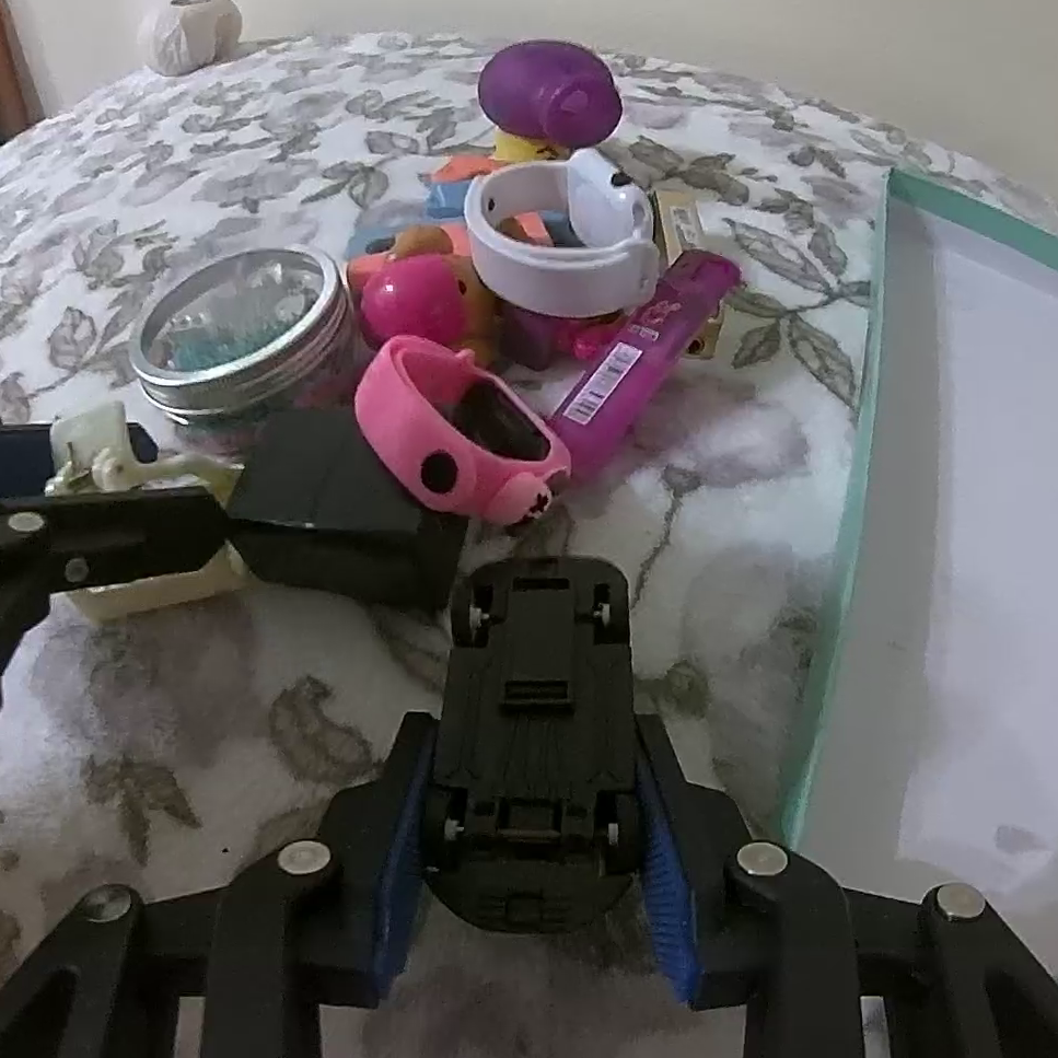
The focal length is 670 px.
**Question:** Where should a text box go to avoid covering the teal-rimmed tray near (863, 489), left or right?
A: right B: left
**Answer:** B

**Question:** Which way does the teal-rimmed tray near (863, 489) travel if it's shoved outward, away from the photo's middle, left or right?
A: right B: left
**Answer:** A

